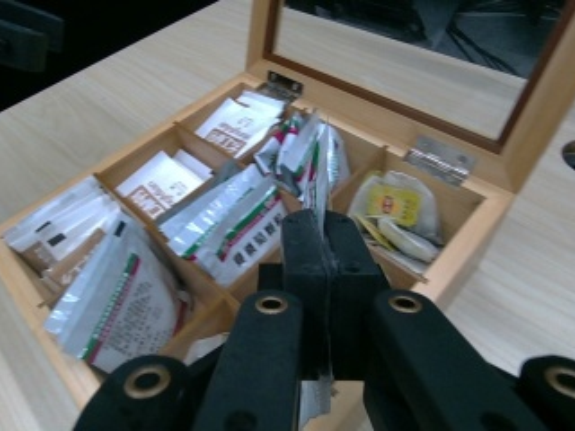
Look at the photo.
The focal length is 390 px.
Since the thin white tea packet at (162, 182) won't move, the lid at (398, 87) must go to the left in the image to meet it.
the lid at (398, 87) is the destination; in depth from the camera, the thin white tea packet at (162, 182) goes farther
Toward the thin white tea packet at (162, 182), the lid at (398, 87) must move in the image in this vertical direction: down.
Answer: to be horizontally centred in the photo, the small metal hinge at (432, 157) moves left.
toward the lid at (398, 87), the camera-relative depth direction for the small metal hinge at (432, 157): farther
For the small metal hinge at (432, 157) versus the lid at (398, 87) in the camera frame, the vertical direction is down.
